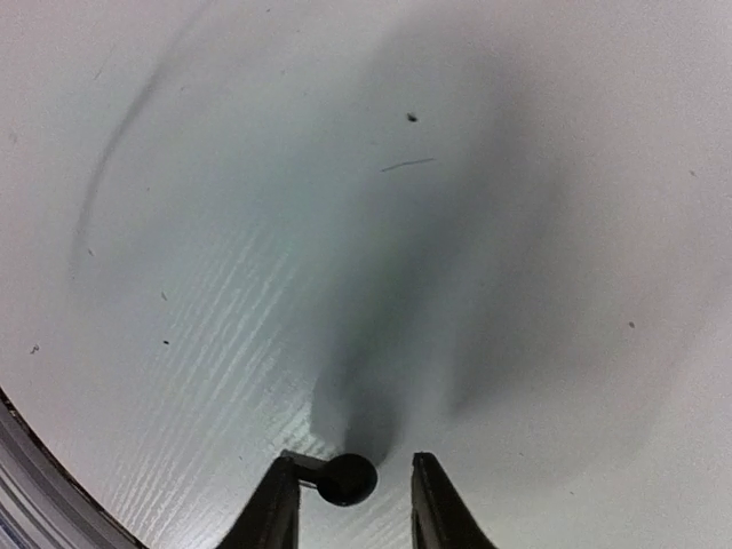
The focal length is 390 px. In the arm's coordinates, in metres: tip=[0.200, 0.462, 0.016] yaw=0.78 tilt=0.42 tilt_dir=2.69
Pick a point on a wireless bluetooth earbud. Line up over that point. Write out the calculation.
Wireless bluetooth earbud: at (347, 478)
Going straight down, the gripper lands at: (362, 449)
Gap right in the picture ~ -0.005 m
Gap up in the picture ~ -0.008 m
Picture right, in the arm's axes = (cos(yaw), sin(yaw)) = (cos(0.78), sin(0.78)) = (0.711, 0.703)
Picture up, in the arm's axes = (-sin(yaw), cos(yaw)) = (-0.703, 0.711)
Move = gap right * picture right + gap up * picture up = -0.005 * (0.711, 0.703) + (-0.008) * (-0.703, 0.711) = (0.002, -0.009) m
Goal = tip + move = (0.200, 0.462) + (0.002, -0.009) = (0.202, 0.453) m
Distance to move = sqrt(0.002**2 + (-0.009)**2) = 0.009 m
Already lined up (within 0.02 m)? 0.009 < 0.02, so yes
